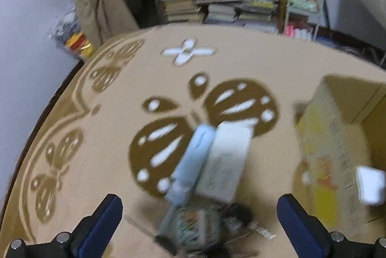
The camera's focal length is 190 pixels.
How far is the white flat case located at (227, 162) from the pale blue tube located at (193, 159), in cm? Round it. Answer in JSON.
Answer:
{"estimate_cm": 4}
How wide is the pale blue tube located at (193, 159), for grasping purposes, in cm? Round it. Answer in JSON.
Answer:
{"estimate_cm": 3}
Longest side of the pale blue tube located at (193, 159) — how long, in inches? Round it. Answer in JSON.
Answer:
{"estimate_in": 5}
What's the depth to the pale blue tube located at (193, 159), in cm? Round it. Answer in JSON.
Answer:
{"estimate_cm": 25}
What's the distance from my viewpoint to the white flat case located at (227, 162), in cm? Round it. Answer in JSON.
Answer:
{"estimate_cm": 25}
